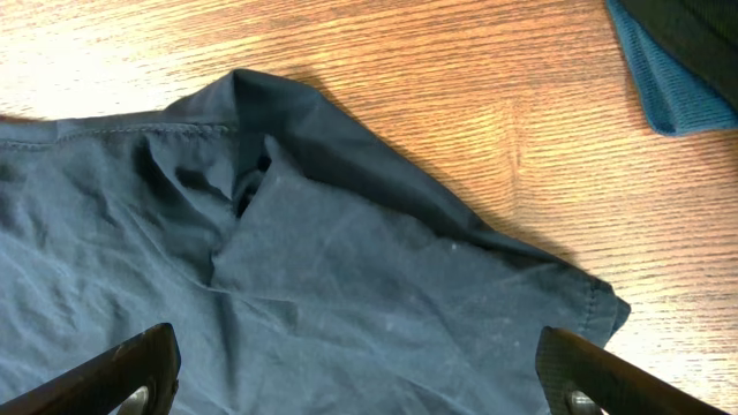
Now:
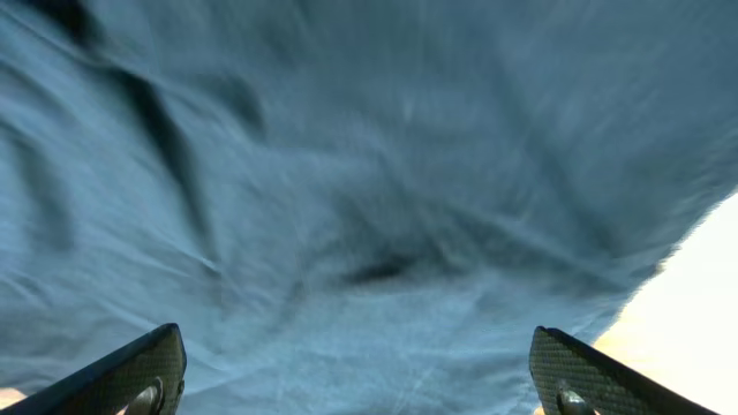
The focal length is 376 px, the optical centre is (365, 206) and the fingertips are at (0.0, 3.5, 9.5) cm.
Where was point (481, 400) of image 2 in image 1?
out of view
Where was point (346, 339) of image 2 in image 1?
out of view
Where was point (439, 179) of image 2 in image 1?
[407, 366]
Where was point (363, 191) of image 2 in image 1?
[355, 369]
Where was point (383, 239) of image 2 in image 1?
[366, 403]
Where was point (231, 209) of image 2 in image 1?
[257, 371]
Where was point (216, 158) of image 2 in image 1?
[255, 337]
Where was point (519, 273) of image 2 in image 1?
out of view
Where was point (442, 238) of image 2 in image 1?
[407, 405]
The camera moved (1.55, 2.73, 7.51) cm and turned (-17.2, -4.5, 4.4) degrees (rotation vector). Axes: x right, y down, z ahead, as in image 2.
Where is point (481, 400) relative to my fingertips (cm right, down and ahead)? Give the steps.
In image 1: out of view, so can't triangulate
Depth ≈ 17.5 cm
Right of the camera = (x − centre x) × depth / focal length = (481 − 365) × 17.5 / 376 = 5.4 cm
Down from the camera = (y − centre y) × depth / focal length = (400 − 206) × 17.5 / 376 = 9.0 cm
From the fingertips = (right, down, depth) − fingertips = (5.4, 9.0, 17.5) − (0.0, 3.5, 9.5) = (5.4, 5.5, 8.0) cm
Between the fingers? no
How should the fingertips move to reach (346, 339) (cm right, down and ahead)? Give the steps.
In image 1: out of view, so can't triangulate
Depth ≈ 16.7 cm
Right of the camera = (x − centre x) × depth / focal length = (346 − 365) × 16.7 / 376 = -0.8 cm
Down from the camera = (y − centre y) × depth / focal length = (339 − 206) × 16.7 / 376 = 5.9 cm
From the fingertips = (right, down, depth) − fingertips = (-0.8, 5.9, 16.7) − (0.0, 3.5, 9.5) = (-0.8, 2.4, 7.2) cm
Between the fingers? no
